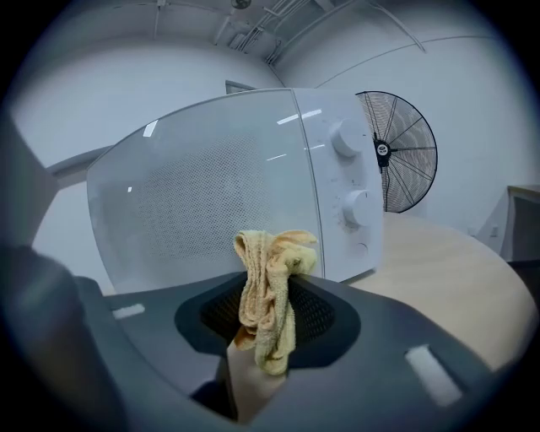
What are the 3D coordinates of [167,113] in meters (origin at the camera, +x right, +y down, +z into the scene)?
(-0.115, -0.110, 0.098)

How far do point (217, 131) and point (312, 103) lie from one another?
0.10 meters

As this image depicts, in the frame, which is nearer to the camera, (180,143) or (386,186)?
(180,143)

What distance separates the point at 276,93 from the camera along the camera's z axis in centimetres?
10.7

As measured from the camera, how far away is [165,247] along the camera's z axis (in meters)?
0.11

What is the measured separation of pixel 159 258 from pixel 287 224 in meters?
0.16

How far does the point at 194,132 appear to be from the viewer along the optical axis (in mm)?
105

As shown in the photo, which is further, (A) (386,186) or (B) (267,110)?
(A) (386,186)

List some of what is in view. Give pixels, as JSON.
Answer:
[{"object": "yellow cloth", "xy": [268, 295]}, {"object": "glass door", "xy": [211, 186]}]

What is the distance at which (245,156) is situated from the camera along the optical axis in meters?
0.12

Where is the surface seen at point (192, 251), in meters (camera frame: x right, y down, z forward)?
(-0.081, 0.042, 0.119)

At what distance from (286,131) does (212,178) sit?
3.36 inches

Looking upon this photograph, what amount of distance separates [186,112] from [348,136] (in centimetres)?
16.9

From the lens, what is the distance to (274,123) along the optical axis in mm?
110

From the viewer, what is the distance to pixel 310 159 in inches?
4.58

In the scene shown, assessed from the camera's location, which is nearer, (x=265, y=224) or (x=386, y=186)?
(x=265, y=224)

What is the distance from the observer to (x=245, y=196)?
11.9 centimetres

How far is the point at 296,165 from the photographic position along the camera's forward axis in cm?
11.6
